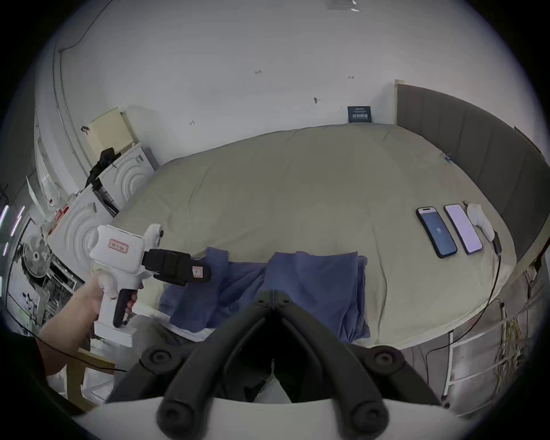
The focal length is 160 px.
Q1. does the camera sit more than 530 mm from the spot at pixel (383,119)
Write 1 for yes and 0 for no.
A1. 1

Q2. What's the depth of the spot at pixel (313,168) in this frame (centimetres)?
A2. approx. 55.6 cm

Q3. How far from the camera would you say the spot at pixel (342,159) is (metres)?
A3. approx. 0.566 m

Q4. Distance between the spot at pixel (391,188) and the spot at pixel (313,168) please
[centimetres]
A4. approx. 27.6 cm

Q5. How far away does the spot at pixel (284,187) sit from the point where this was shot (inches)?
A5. approx. 20.2 in

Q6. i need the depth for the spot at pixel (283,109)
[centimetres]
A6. approx. 97.5 cm

